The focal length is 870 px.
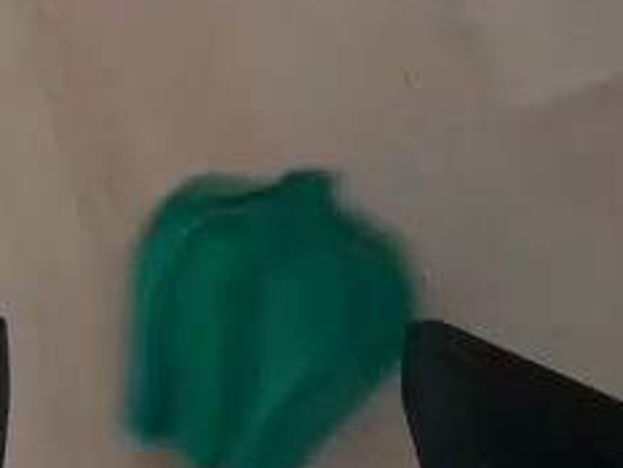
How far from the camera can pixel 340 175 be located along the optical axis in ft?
0.605

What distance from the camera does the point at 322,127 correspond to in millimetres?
186

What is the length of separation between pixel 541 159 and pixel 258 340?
73 millimetres

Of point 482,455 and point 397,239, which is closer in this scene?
point 482,455

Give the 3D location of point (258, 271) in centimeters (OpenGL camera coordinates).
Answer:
(-0.9, -0.6, -14.4)

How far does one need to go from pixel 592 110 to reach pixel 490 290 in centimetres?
4.0

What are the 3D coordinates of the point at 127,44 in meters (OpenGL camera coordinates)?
(-0.042, 0.043, -0.193)

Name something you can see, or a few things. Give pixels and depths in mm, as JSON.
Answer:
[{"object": "small green toy vegetable", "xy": [263, 319], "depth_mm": 142}]

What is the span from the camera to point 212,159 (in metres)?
0.187

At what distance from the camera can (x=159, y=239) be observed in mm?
152

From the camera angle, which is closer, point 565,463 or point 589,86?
point 565,463

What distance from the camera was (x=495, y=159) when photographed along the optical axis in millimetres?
182

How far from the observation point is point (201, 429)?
14.6cm

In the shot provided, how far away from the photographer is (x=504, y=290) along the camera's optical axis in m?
0.179

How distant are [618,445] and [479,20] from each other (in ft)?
0.407

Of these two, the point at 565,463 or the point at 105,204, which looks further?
the point at 105,204

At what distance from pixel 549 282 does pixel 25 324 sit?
0.108 metres

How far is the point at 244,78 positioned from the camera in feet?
0.620
